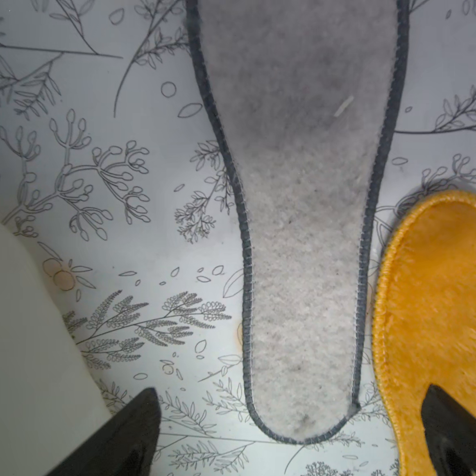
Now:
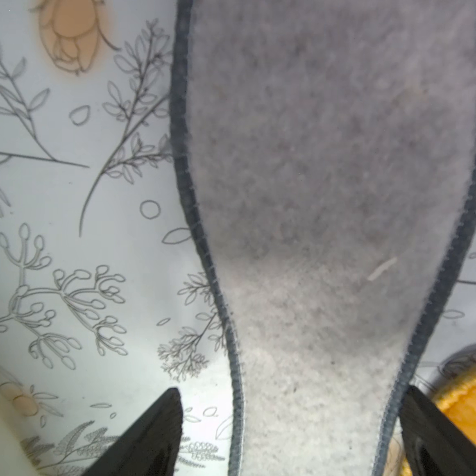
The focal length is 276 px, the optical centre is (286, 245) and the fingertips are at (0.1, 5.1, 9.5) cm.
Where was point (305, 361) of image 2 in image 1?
[296, 195]
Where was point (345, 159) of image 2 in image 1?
[310, 24]
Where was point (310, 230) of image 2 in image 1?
[290, 81]
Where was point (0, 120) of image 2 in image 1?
[56, 24]
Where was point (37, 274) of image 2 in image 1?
[79, 153]
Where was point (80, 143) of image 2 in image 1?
[116, 39]
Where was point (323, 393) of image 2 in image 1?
[311, 223]
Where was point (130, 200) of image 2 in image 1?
[153, 82]
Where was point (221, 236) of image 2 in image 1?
[226, 99]
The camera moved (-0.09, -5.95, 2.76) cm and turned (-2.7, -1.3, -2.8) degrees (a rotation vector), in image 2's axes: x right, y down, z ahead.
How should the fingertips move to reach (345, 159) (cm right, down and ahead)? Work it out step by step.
Same point in image 1: (310, 24)
Lens distortion: small, but non-square pixels can throw off triangulation
Depth by eye ≈ 7.7 cm
Right of the camera = (x − centre x) × depth ÷ focal length = (345 − 286) × 7.7 ÷ 276 = 1.6 cm
Down from the camera = (y − centre y) × depth ÷ focal length = (159 − 245) × 7.7 ÷ 276 = -2.4 cm
Offset = (right, down, depth) − fingertips = (1.6, -2.4, 7.7) − (0.1, 5.1, 9.5) = (1.5, -7.5, -1.8) cm
Between the fingers? no
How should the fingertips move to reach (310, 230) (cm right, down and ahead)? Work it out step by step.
Same point in image 1: (290, 81)
Lens distortion: small, but non-square pixels can throw off triangulation
Depth by eye ≈ 8.3 cm
Right of the camera = (x − centre x) × depth ÷ focal length = (310 − 286) × 8.3 ÷ 276 = 0.7 cm
Down from the camera = (y − centre y) × depth ÷ focal length = (230 − 245) × 8.3 ÷ 276 = -0.5 cm
Offset = (right, down, depth) − fingertips = (0.7, -0.5, 8.3) − (0.1, 5.1, 9.5) = (0.6, -5.6, -1.2) cm
Between the fingers? no
